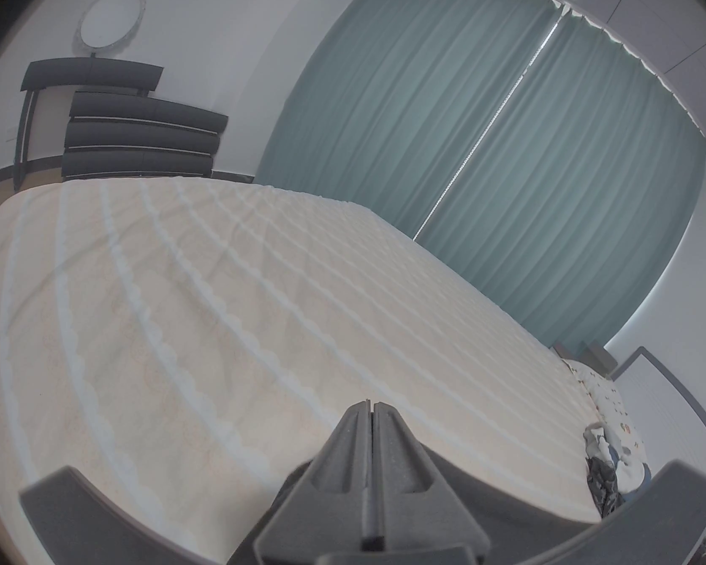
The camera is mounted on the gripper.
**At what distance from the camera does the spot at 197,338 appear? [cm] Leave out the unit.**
18.1

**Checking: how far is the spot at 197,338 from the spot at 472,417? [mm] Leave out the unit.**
364

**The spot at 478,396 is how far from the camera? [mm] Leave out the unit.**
309

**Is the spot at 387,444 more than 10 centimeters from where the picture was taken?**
No.

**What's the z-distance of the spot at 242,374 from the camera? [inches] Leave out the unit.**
7.0

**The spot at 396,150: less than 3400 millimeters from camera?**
Yes.

